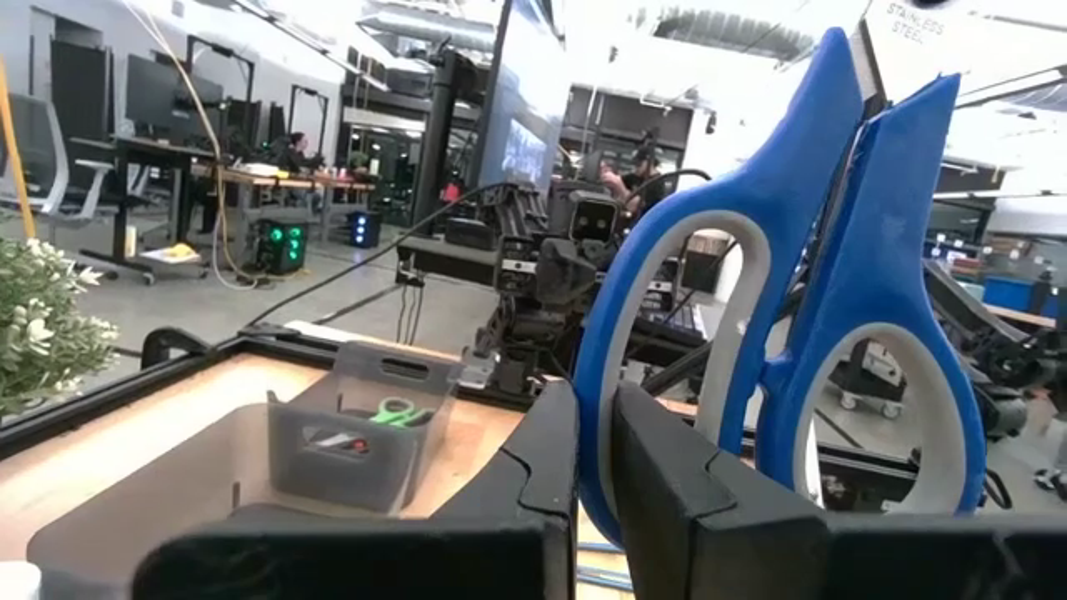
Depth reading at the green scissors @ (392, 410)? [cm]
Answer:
59.6 cm
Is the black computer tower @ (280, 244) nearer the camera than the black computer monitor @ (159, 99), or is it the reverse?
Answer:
The black computer monitor
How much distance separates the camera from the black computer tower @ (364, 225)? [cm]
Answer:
542.5 cm
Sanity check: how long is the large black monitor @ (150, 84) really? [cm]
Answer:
45.8 cm
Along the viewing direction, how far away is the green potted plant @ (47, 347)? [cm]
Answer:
28.3 cm
